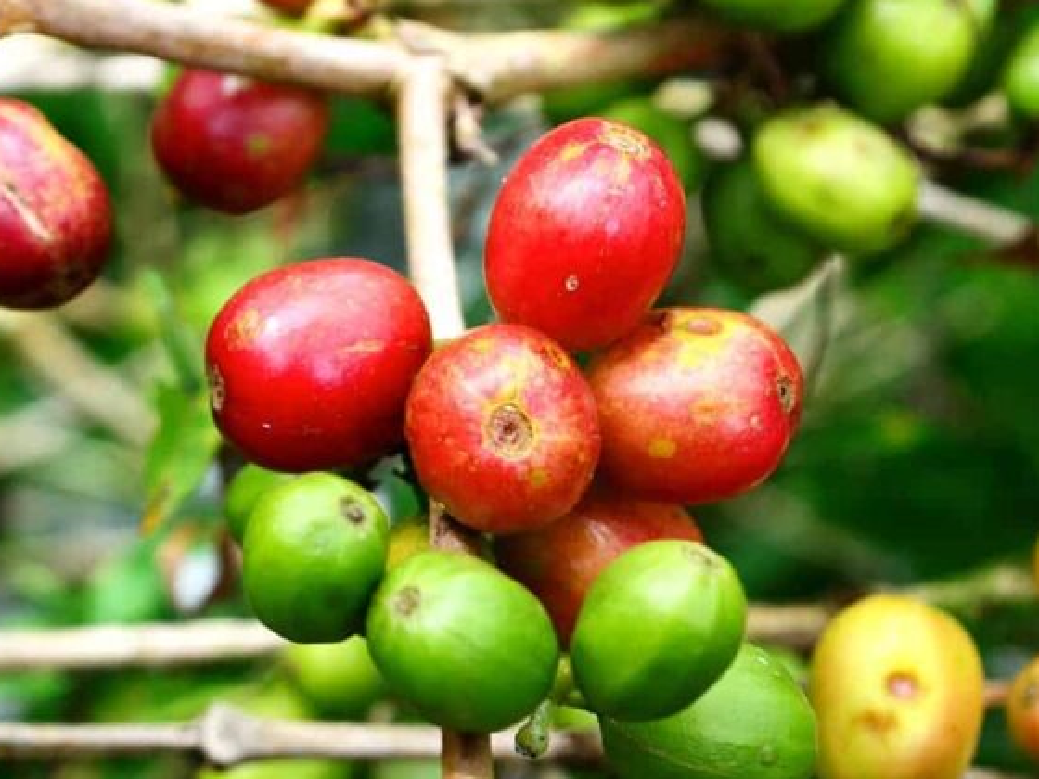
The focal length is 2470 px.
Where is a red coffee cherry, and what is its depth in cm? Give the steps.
Location: (585, 232)
Edges: (544, 331), (628, 128)
Span in the image = √((628 − 544)² + (331 − 128)²) = 220 px
Real span ≈ 1.5 cm
Depth = focal length × real span / span in the image = 2470 × 1.5 / 220 = 16.8 cm
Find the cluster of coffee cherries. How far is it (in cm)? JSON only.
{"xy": [525, 477], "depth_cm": 15.9}
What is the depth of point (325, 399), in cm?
16.5
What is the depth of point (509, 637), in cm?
15.5
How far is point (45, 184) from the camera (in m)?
0.181
